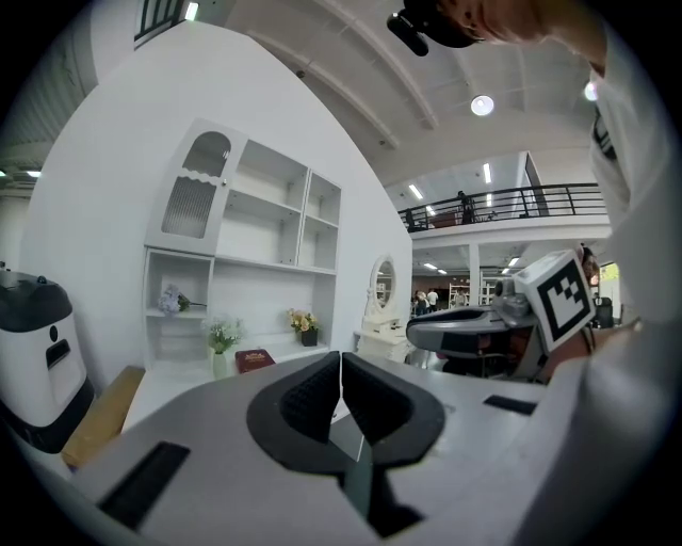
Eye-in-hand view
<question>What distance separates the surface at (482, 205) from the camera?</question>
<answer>334.2 cm</answer>
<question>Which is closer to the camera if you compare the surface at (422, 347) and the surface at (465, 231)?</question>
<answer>the surface at (422, 347)</answer>
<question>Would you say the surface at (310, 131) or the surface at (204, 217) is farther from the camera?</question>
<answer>the surface at (310, 131)</answer>
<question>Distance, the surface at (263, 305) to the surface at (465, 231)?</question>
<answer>445.4 cm</answer>
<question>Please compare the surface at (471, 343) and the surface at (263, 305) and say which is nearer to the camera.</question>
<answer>the surface at (471, 343)</answer>
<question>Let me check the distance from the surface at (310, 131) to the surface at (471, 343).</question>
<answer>173.5 cm</answer>
